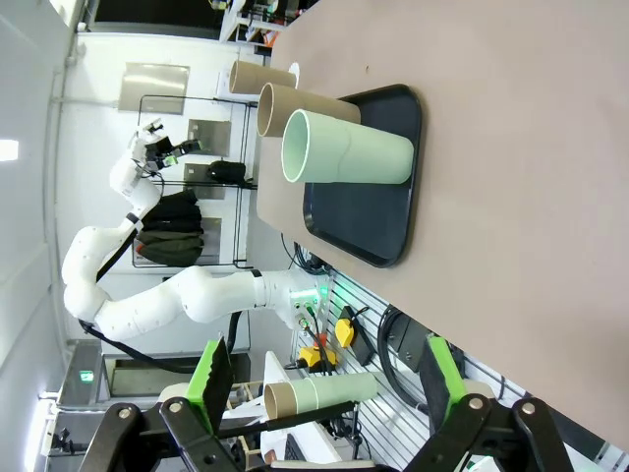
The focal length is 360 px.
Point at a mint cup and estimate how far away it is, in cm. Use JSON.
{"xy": [326, 149], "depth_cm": 38.2}
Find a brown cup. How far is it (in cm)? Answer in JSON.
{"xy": [280, 100], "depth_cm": 49.0}
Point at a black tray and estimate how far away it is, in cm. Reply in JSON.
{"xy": [364, 218], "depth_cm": 56.5}
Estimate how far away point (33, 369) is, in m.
2.808
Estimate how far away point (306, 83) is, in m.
0.775
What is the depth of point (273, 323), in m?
3.745
